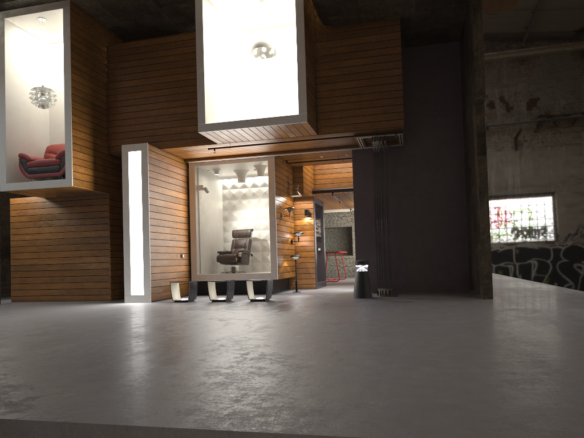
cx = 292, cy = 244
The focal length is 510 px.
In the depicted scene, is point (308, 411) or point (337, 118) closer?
point (308, 411)

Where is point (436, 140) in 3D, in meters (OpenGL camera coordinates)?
(2.96, 2.13, -10.34)

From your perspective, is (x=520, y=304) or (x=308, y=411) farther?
(x=520, y=304)

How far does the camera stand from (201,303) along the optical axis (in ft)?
30.0

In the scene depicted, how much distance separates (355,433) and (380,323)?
11.7 feet

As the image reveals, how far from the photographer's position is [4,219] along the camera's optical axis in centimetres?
1332

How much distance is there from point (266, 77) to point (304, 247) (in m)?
4.17

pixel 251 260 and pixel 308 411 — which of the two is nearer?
pixel 308 411

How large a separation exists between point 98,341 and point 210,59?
629cm

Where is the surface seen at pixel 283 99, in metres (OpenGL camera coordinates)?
(-0.18, 3.00, -10.47)

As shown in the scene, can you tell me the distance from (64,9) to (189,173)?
13.0 feet

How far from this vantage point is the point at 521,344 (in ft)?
13.1

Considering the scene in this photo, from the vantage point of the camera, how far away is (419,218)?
10.4m

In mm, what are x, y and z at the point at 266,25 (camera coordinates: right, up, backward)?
(-541, 4561, -10526)

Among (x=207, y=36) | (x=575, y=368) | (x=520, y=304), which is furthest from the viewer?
(x=207, y=36)

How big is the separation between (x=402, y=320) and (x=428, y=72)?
260 inches

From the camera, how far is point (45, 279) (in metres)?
10.8

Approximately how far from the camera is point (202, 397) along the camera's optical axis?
2.68 meters

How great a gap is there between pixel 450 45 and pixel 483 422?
9.78 m

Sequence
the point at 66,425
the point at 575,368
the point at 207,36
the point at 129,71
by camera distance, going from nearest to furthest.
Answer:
the point at 66,425, the point at 575,368, the point at 207,36, the point at 129,71

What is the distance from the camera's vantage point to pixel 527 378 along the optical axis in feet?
9.45

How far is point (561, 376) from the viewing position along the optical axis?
2.91 m

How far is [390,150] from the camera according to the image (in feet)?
34.6
